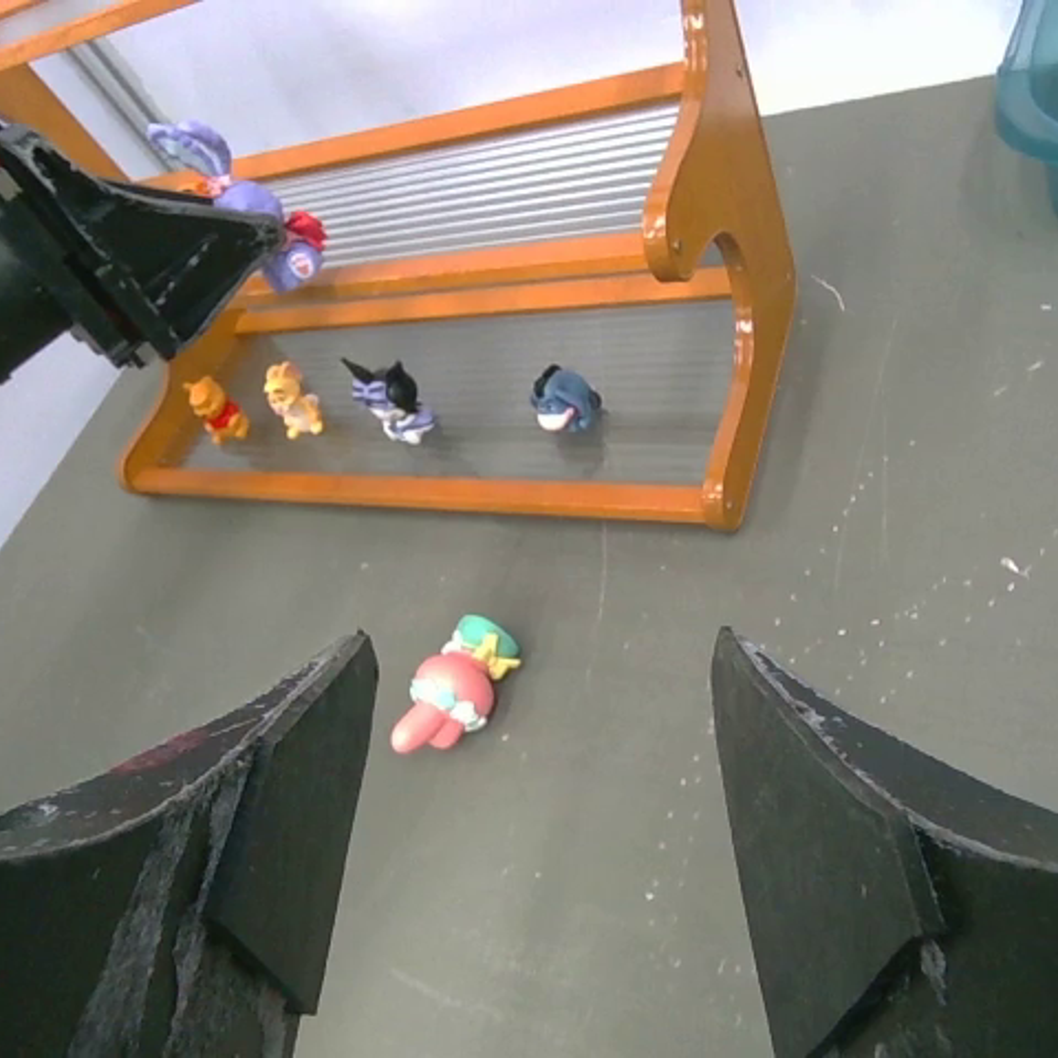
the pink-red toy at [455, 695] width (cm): 4.2
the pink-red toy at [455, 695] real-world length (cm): 6.9
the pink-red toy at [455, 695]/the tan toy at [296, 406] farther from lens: tan toy
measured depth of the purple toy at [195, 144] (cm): 38.9
